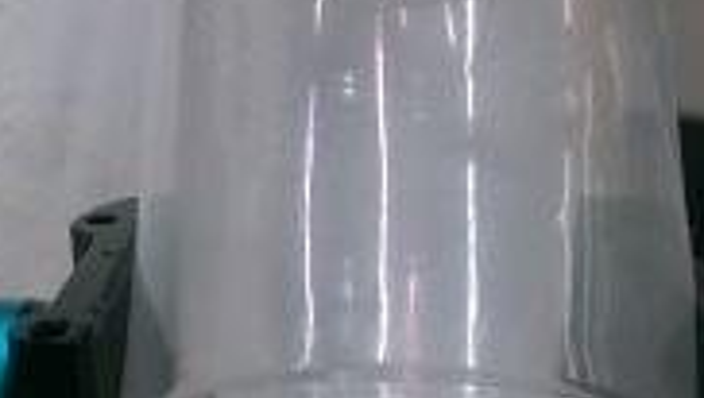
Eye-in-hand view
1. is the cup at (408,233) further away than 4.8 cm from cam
Yes
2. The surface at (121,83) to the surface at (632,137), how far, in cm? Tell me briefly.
The surface at (121,83) and the surface at (632,137) are 21.0 cm apart.
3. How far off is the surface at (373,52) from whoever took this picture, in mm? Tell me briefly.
The surface at (373,52) is at a depth of 82 mm.
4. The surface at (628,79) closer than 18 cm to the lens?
Yes
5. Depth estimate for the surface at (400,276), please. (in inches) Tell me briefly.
The camera is separated from the surface at (400,276) by 3.0 in.
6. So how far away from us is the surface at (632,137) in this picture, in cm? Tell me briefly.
Along the camera's viewing axis, the surface at (632,137) is 8.7 cm out.
